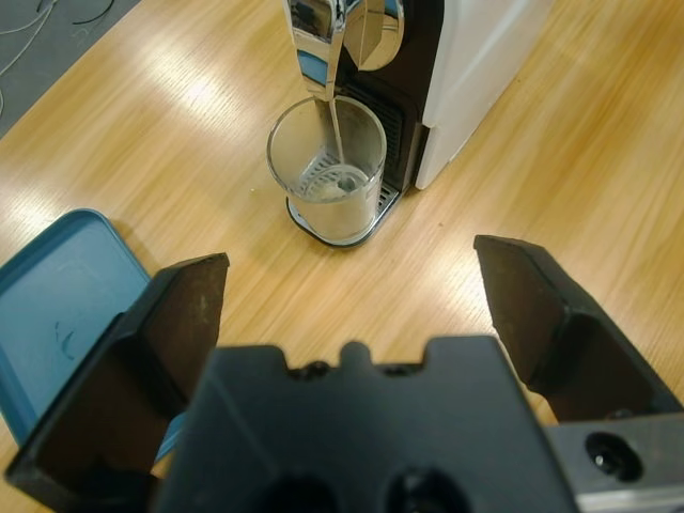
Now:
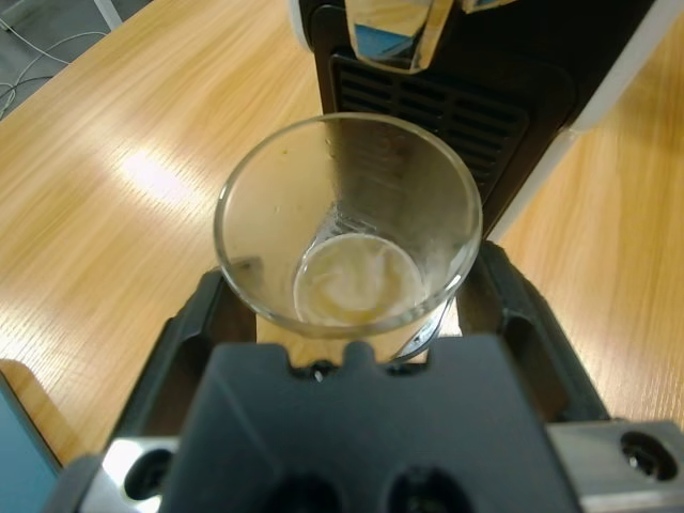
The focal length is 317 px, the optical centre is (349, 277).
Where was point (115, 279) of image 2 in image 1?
[181, 178]
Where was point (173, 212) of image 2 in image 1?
[218, 136]
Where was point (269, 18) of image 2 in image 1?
out of view
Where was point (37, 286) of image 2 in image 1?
[131, 176]
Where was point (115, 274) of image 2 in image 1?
[181, 174]
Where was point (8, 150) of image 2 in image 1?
[99, 72]
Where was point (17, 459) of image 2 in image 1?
[123, 275]
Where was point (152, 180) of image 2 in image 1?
[204, 109]
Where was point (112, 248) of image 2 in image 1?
[178, 157]
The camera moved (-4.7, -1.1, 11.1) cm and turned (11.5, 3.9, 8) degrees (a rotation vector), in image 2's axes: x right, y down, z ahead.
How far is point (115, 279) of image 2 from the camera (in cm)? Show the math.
Match in image 1: (181, 178)
Lens distortion: small
With the camera's turn undone = (181, 178) rotated by (-11.5, -3.9, -8) degrees = (151, 267)
Parallax in x = 151 - 115 = 36 px
Pixels from centre = 151 - 349 = -198 px
Depth = (focal length × move right - pixels from centre × move ahead) / parallax = (317 × (-4.7) - (-198) × 11.1) / 36 = (-1489.9 - (-2197.8)) / 36 = 707.9 / 36 = 19.7 cm
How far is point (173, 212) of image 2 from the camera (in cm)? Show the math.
Match in image 1: (218, 136)
Lens distortion: small
With the camera's turn undone = (218, 136) rotated by (-11.5, -3.9, -8) degrees = (187, 223)
Parallax in x = 187 - 173 = 14 px
Pixels from centre = 187 - 349 = -162 px
Depth = (focal length × move right - pixels from centre × move ahead) / parallax = (317 × (-4.7) - (-162) × 11.1) / 14 = (-1489.9 - (-1798.2)) / 14 = 308.3 / 14 = 22.0 cm
